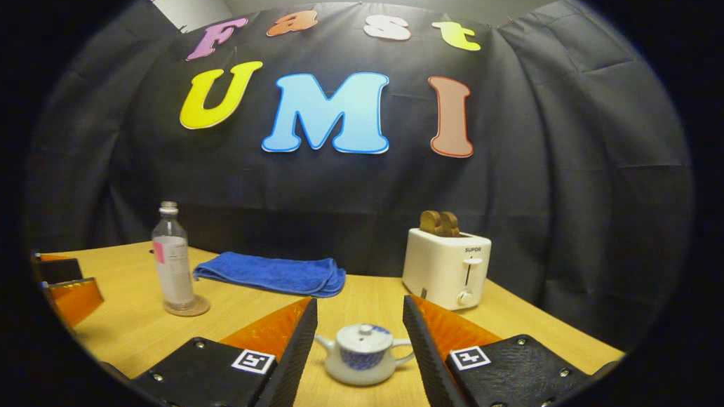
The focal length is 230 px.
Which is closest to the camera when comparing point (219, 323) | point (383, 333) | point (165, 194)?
point (383, 333)

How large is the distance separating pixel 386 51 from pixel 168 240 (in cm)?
85.2

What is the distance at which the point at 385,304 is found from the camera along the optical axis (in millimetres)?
418

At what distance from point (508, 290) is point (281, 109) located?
935 mm

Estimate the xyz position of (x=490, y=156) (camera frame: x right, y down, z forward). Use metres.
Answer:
(0.407, -0.167, 0.614)

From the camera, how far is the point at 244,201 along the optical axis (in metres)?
0.575

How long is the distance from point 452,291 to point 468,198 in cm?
35.2

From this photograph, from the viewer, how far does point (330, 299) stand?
42.7 centimetres

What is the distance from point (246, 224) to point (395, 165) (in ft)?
1.506

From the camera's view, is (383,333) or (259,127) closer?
(383,333)

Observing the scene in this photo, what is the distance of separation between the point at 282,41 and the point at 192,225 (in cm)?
83.6

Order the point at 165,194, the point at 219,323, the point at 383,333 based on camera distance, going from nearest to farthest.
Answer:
1. the point at 383,333
2. the point at 219,323
3. the point at 165,194

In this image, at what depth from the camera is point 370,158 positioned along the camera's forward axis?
1.937ft

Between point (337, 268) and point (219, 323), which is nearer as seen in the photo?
point (219, 323)

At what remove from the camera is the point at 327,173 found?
0.584 m

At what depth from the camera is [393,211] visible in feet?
1.942

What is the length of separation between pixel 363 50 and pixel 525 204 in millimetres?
780

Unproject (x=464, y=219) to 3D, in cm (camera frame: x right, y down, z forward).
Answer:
(29.7, 5.2, 60.2)

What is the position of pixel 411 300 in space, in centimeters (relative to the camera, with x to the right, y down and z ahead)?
(3.4, 7.5, 13.6)

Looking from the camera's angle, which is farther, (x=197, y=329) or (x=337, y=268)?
(x=337, y=268)

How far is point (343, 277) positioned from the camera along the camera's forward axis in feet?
1.726

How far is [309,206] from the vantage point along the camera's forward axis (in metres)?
0.582

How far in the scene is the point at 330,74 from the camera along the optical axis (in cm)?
59.8
